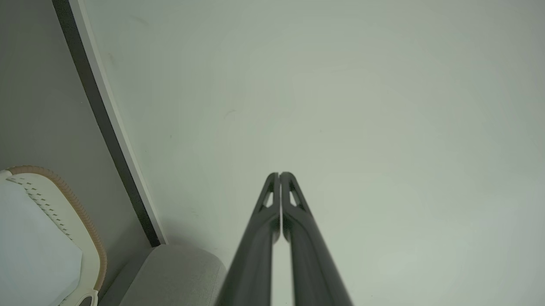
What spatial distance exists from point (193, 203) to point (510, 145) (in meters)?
0.98

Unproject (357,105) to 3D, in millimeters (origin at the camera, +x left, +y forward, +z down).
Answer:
(-215, 541, -121)

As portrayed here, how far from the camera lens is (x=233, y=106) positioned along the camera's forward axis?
55.3 cm

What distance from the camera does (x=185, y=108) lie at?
561 mm

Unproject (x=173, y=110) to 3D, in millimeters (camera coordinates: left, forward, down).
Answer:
(262, 565, -111)

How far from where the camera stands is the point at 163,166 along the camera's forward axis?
25.64 inches

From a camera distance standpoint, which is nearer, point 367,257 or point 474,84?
point 474,84

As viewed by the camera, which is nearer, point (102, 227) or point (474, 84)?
point (474, 84)

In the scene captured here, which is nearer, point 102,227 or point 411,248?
point 102,227

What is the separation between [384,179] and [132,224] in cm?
85.1

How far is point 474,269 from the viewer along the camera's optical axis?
0.84 metres

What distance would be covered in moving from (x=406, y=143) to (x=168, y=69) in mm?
649

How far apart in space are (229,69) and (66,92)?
15.50 inches

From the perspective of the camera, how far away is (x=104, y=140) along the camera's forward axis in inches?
23.94

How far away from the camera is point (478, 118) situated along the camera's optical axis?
538 mm

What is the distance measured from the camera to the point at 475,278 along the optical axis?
86.8 cm

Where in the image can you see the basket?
(81, 222)

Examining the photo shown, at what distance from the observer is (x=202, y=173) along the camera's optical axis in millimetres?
657
